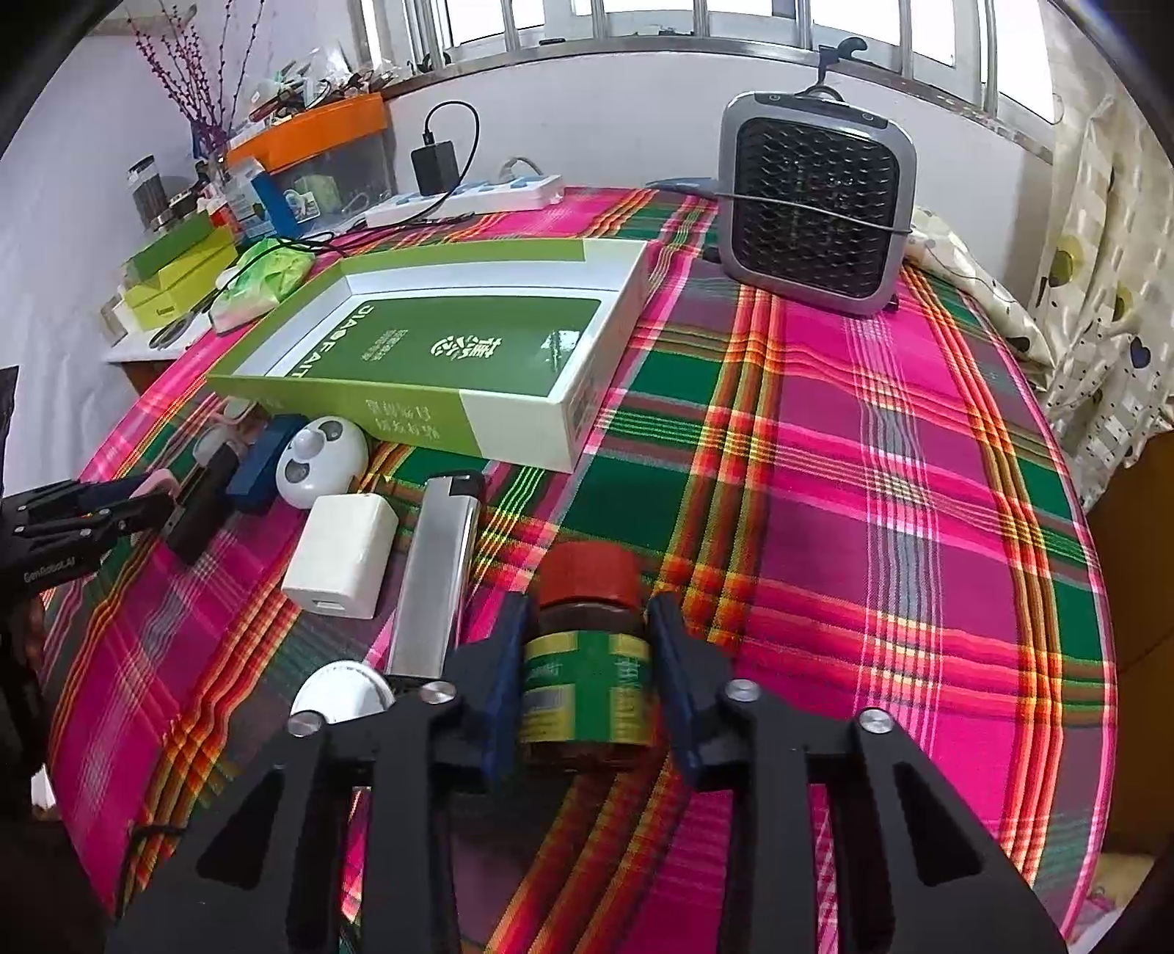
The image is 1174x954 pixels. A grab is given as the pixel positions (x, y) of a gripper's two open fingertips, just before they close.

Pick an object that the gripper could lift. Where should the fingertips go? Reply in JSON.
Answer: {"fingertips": [[285, 558], [433, 569]]}

